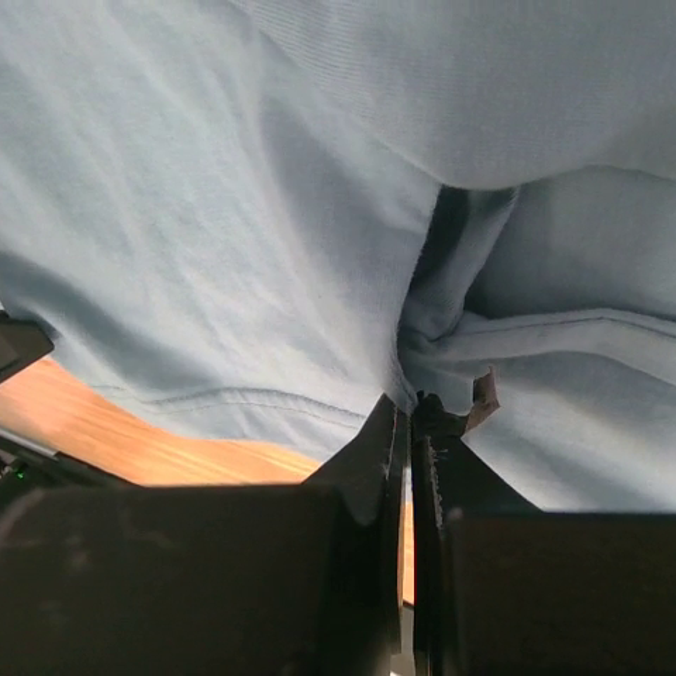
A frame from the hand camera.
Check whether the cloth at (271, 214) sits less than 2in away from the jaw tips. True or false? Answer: False
